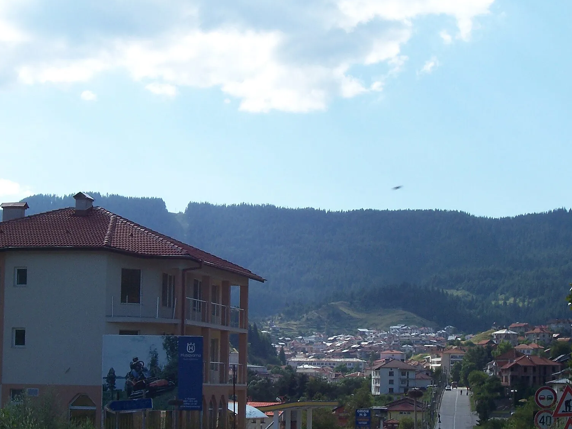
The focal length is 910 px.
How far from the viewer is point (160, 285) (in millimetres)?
40225

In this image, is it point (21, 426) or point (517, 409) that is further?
point (517, 409)

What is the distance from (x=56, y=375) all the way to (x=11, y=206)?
38.4 feet

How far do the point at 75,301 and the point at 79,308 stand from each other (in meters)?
0.33

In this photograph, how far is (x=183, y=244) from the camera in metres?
44.5

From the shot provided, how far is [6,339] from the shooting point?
123 feet

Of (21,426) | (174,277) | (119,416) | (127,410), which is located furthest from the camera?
(174,277)

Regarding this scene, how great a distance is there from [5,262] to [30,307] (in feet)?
7.68

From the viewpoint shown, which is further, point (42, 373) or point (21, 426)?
point (42, 373)

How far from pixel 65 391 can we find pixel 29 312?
3769 millimetres

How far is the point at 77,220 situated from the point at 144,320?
6.34 metres

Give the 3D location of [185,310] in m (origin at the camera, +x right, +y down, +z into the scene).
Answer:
(-4.56, 4.36, 40.92)

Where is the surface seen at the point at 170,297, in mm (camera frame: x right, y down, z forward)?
(-5255, 3769, 41064)

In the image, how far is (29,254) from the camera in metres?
37.9

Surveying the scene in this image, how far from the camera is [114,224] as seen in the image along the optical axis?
134 ft

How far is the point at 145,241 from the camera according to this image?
129 ft

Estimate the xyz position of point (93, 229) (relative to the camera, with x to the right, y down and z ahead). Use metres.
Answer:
(-8.46, 0.67, 39.54)

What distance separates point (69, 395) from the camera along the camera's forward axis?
36390 mm

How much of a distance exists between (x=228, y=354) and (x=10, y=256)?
43.5ft

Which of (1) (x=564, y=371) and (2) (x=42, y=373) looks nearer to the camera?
(2) (x=42, y=373)

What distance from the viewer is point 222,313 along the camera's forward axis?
45643 mm

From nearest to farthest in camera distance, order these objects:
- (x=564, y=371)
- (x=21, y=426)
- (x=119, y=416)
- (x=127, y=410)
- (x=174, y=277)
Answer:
(x=21, y=426)
(x=127, y=410)
(x=119, y=416)
(x=174, y=277)
(x=564, y=371)

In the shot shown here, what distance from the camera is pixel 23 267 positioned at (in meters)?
38.1
